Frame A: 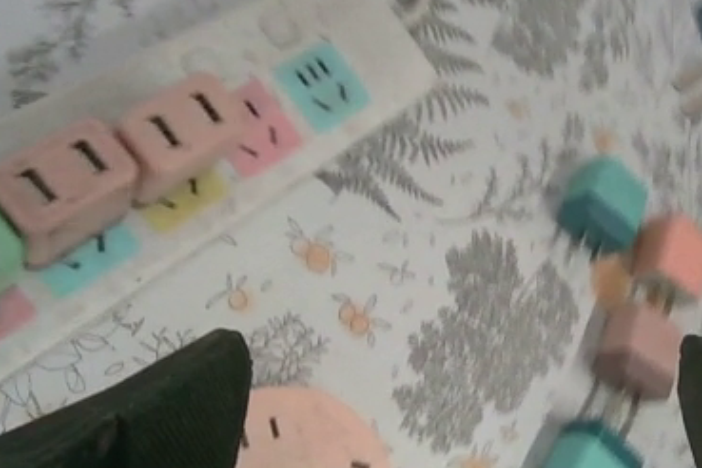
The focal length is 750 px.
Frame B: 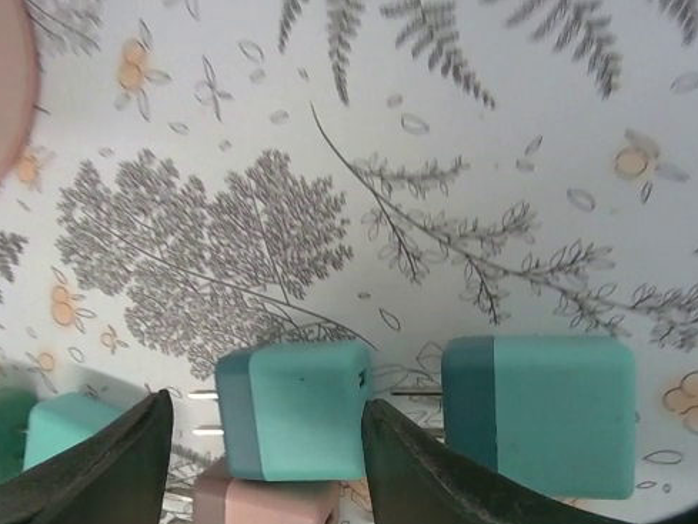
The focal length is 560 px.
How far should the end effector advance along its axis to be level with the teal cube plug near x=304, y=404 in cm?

1.1

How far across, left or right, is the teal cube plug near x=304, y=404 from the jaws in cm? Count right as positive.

1.1

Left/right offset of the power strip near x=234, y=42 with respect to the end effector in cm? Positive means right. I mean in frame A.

-9.8

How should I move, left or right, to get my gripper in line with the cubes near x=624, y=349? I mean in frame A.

right

